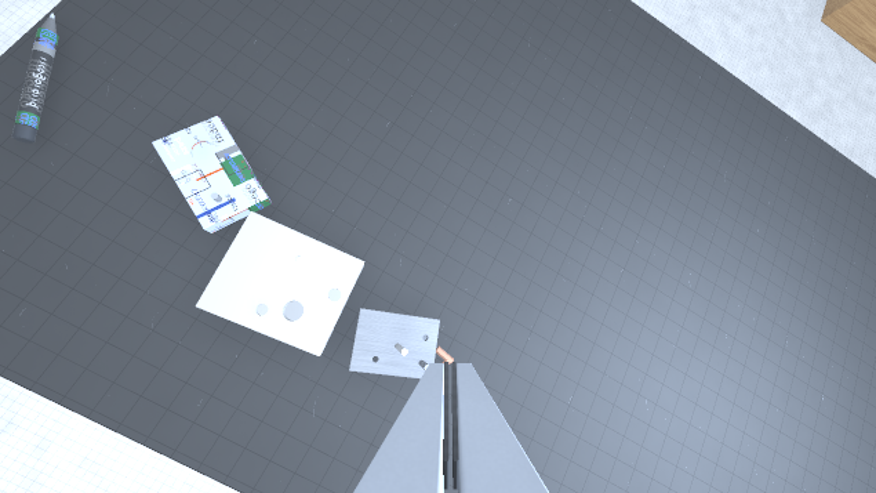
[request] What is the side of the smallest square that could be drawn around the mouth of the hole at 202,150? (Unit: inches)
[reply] 0.8
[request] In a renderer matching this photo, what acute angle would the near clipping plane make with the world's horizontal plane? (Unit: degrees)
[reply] 16
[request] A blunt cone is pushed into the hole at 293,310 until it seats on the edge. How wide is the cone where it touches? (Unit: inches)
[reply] 0.8
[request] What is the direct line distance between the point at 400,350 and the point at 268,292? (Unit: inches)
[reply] 5.9
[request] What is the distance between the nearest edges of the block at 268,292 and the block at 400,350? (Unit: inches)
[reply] 0.6
